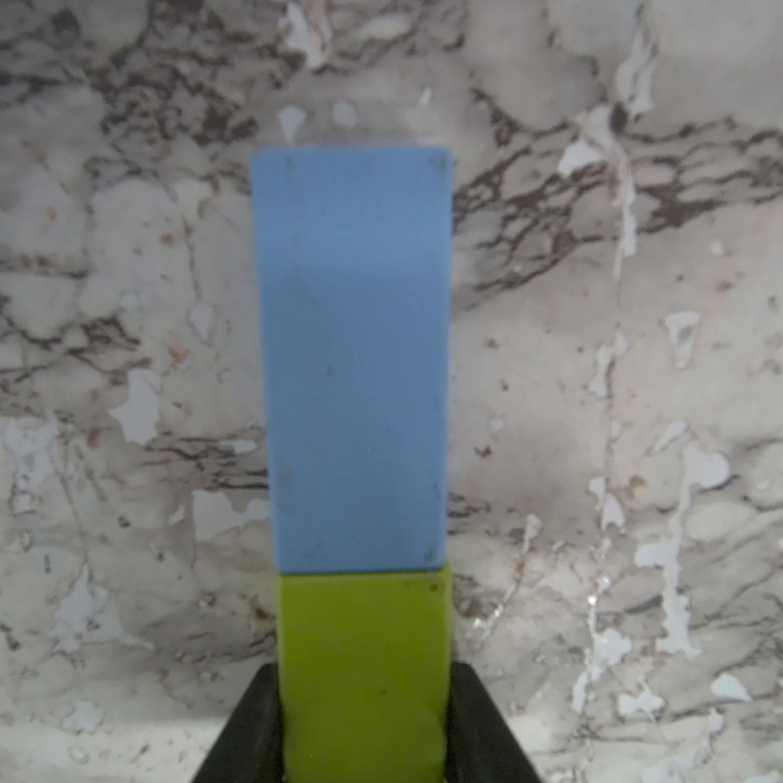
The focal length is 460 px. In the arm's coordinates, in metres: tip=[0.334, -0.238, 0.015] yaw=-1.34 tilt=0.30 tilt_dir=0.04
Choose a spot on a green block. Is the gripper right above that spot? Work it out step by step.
Green block: pixel (364, 678)
Where the gripper would land: (359, 681)
Offset right in the image: about 0.001 m
Offset up in the image: about 0.011 m
Image right, in the arm's axes = (cos(yaw), sin(yaw)) = (cos(-1.34), sin(-1.34)) = (0.229, -0.973)
Image up, in the arm's axes = (-sin(yaw), cos(yaw)) = (0.973, 0.229)
Move = offset right * image right + offset up * image up = 0.001 * (0.229, -0.973) + 0.011 * (0.973, 0.229) = (0.011, 0.002) m
Goal = tip + move = (0.334, -0.238) + (0.011, 0.002) = (0.345, -0.236) m
Length of the move = sqrt(0.011^2 + 0.002^2) = 0.011 m
Lined up (within 0.02 m)? 0.011 < 0.02, so yes
